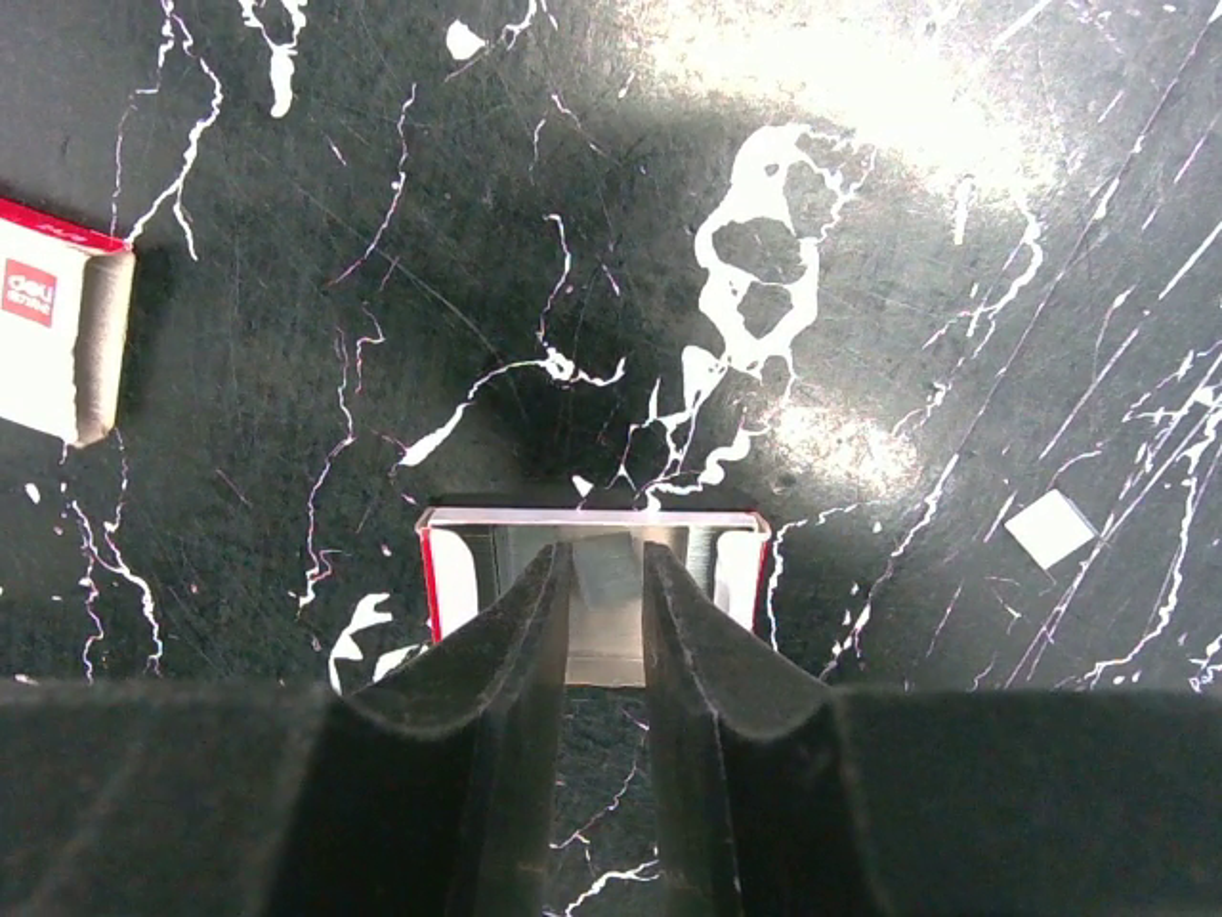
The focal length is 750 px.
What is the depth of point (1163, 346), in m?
0.14
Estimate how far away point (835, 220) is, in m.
0.13
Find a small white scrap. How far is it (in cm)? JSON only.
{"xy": [464, 42], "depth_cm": 12.5}
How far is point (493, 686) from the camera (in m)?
0.08
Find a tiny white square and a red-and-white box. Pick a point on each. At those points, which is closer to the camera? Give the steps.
Tiny white square: pixel (1051, 530), depth ≈ 15.3 cm
Red-and-white box: pixel (65, 295), depth ≈ 13.2 cm
Comparison: 13.2 < 15.3
Answer: red-and-white box
